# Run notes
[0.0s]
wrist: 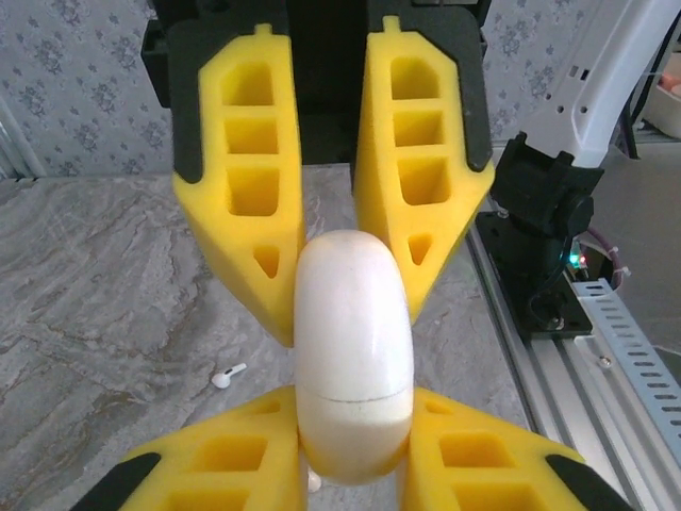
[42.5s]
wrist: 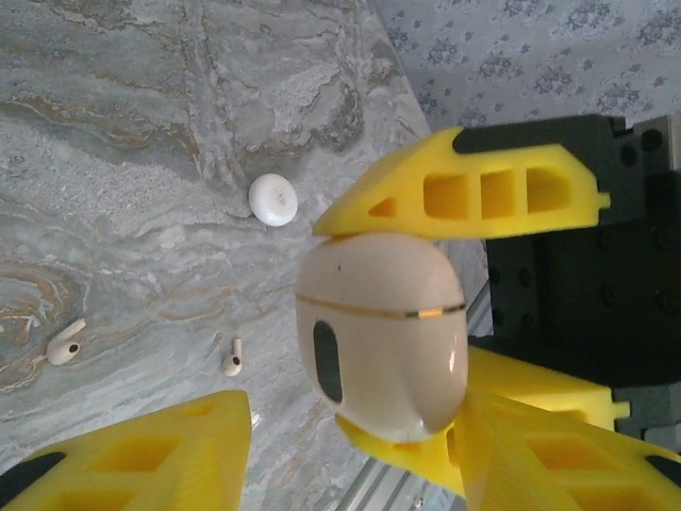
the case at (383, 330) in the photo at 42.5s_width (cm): 3.7
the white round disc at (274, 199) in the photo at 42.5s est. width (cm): 4.6
